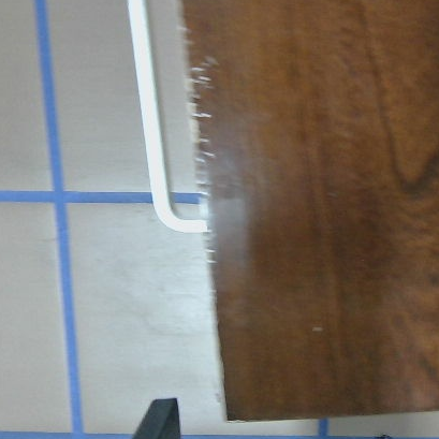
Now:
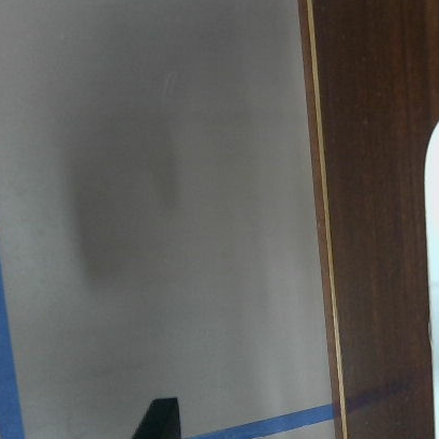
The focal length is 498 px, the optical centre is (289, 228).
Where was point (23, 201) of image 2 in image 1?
[66, 38]
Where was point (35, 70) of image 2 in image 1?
out of view
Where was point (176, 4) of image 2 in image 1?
out of view
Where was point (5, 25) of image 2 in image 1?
out of view
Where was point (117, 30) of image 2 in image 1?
out of view
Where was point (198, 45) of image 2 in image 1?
out of view
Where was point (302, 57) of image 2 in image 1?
out of view
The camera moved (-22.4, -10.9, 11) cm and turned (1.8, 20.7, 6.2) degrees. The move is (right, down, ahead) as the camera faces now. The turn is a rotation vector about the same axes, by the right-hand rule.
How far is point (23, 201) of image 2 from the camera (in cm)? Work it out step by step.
Same point in image 1: (66, 38)
Lens distortion: small
Corrected for the turn = (66, 38) rotated by (-1.8, -20.7, -6.2) degrees = (-228, 47)
Shift in x = -228 - 23 = -251 px
Pixels from centre = -228 - 289 = -517 px
Depth = (focal length · move right - pixels from centre · move ahead) / shift = (498 · (-22.4) - (-517) · 11) / (-251) = (-11155.2 - (-5687)) / (-251) = -5468.2 / (-251) = 21.8 cm
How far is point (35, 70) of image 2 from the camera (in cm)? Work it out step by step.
Same point in image 1: out of view, so can't triangulate
Depth by eye ≈ 21.6 cm
